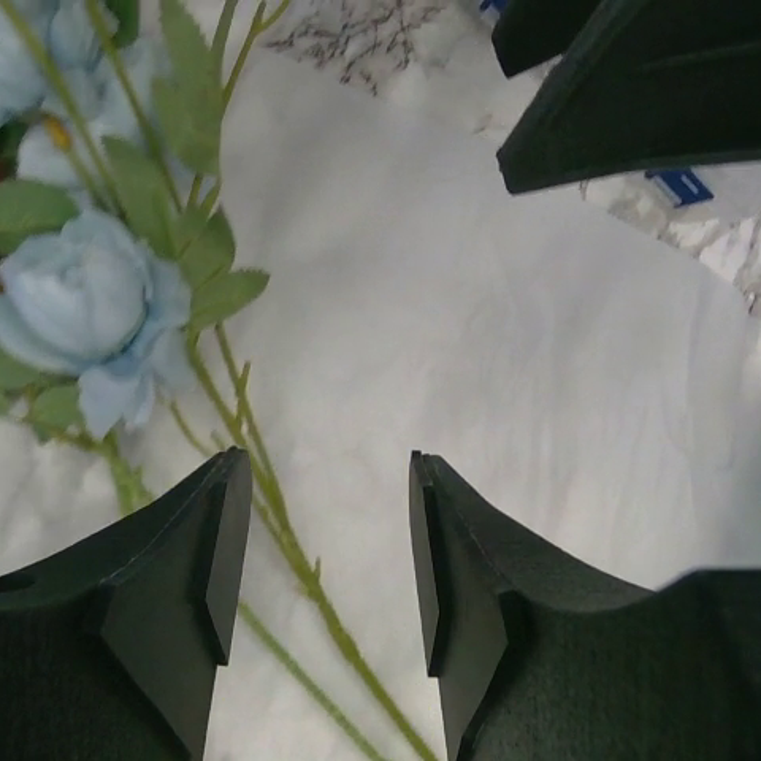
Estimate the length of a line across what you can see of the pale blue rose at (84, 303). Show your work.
Actual span ≈ 6.1 cm
Endpoints: (23, 243), (173, 389)
Span in the image = √((173 − 23)² + (389 − 243)²) = 209 px
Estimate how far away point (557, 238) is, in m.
0.325
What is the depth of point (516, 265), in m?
0.317
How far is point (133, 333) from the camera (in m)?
0.185
